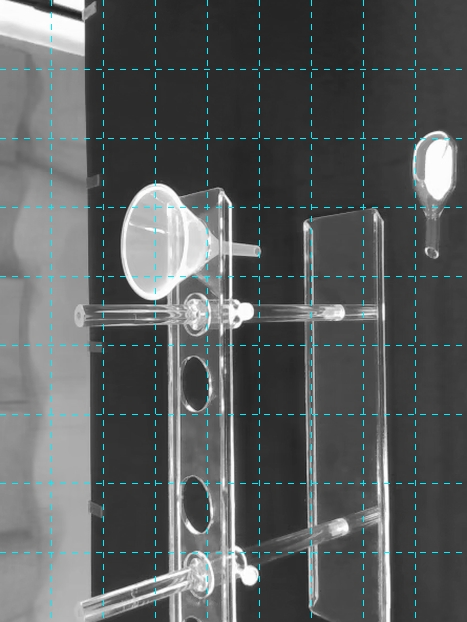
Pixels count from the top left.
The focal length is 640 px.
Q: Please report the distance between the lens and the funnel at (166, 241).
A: 52.6 cm
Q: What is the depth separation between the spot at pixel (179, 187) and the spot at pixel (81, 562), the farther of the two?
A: 34.8 cm
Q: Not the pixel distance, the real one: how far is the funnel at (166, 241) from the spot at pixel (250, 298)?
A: 24.1 cm
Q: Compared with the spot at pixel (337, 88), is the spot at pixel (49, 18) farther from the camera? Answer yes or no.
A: Yes
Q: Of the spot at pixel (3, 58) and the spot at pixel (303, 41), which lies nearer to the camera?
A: The spot at pixel (303, 41)
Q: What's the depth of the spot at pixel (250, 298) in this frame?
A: 75.1 cm
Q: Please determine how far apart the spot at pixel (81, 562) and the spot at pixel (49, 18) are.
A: 104.5 cm
